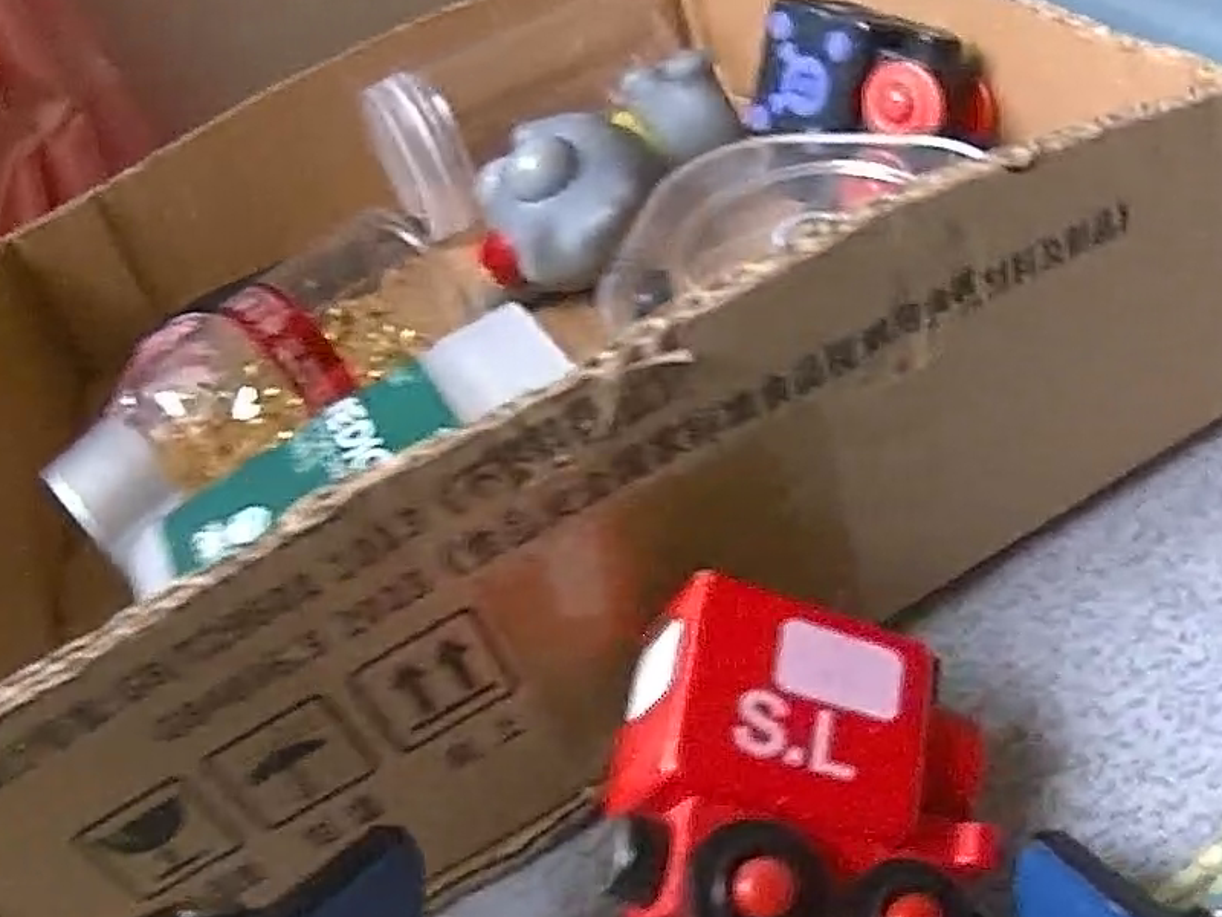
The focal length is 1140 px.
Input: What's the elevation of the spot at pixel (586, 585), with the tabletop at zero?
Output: Around 4.8 cm.
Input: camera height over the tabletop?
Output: Around 15.8 cm.
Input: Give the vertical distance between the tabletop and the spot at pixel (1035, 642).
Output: Around 0.0 cm.
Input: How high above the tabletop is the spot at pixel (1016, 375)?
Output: Around 4.4 cm.
